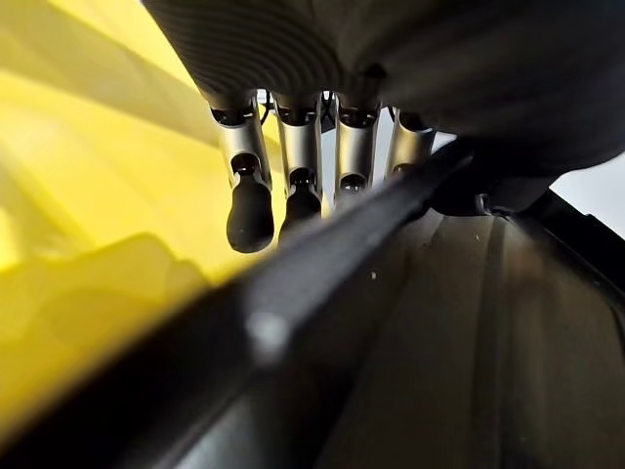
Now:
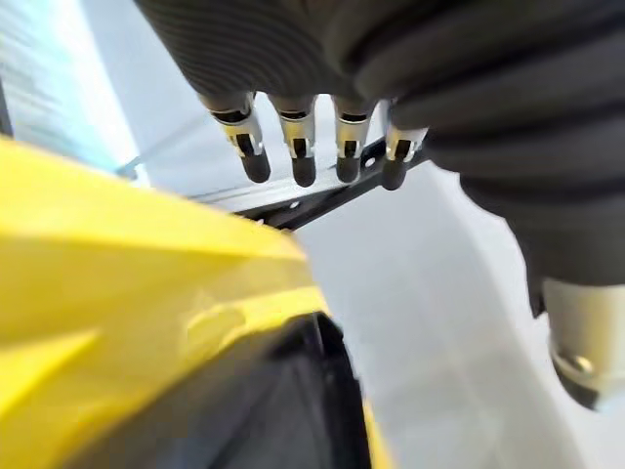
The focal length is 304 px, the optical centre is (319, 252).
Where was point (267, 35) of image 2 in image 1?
on the gripper
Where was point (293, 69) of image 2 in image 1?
on the gripper
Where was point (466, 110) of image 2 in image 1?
on the gripper
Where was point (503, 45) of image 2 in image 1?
on the gripper
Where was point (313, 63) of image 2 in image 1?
on the gripper
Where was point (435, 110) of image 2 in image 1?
on the gripper
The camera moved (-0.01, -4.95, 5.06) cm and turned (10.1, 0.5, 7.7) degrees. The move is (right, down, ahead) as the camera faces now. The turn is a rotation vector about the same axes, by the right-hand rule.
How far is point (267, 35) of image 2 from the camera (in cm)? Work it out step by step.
Match in image 1: it moves with the camera, so can't triangulate
Depth by eye ≈ 7.0 cm
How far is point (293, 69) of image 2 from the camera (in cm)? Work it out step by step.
Match in image 1: it moves with the camera, so can't triangulate
Depth by eye ≈ 8.1 cm
